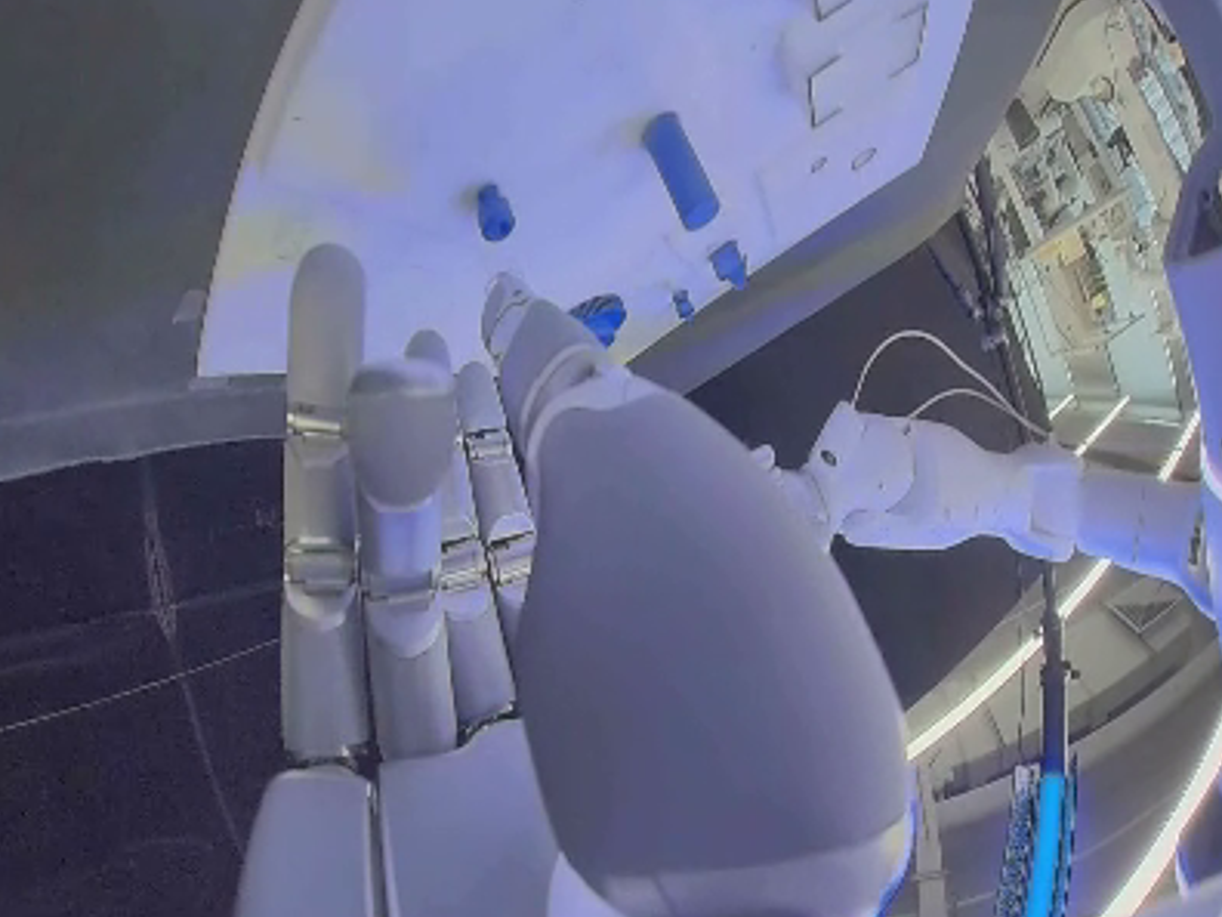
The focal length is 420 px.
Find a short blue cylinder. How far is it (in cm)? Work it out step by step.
Position in the image: (668, 140)
Edge pixels: (654, 117), (706, 222)
Size in pixels = sqrt((706 - 654)^2 + (222 - 117)^2) = 117 px
Actual size: about 4.2 cm
Distance from the camera = focal length * actual size / size in pixels = 420 * 4.2 / 117 = 15.1 cm
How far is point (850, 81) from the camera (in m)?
0.14
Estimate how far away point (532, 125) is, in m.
0.14
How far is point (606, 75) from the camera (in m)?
0.13
